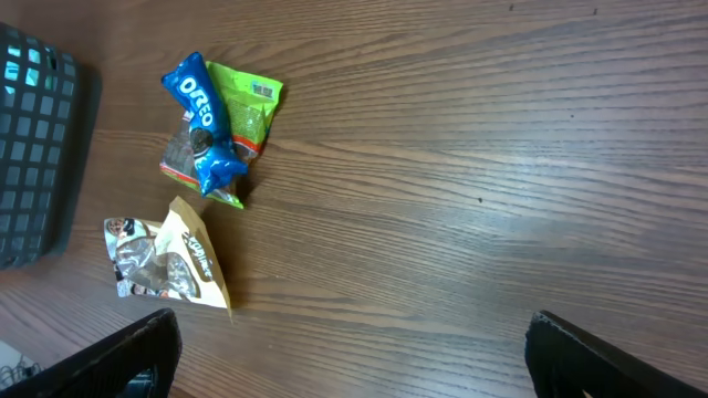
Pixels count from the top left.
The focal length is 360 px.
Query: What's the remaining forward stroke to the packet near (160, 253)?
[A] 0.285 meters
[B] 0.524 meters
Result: [A] 0.285 meters
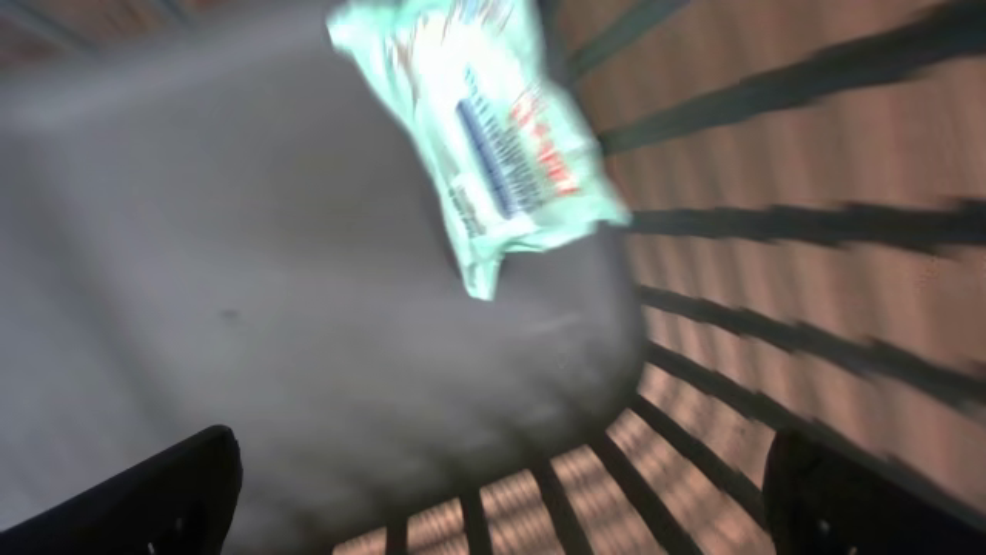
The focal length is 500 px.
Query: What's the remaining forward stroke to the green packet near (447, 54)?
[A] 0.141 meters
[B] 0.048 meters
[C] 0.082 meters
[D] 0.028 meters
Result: [A] 0.141 meters
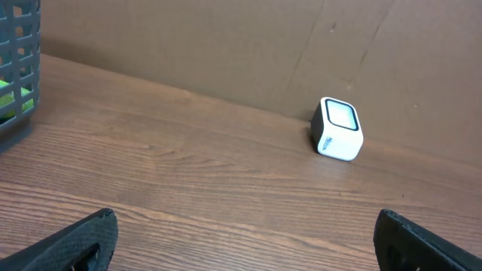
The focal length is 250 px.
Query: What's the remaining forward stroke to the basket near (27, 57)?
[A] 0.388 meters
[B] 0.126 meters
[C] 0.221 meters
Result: [C] 0.221 meters
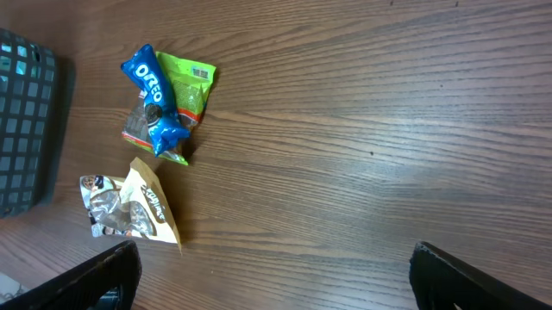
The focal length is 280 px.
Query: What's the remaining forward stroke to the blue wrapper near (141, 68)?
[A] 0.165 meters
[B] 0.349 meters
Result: [B] 0.349 meters
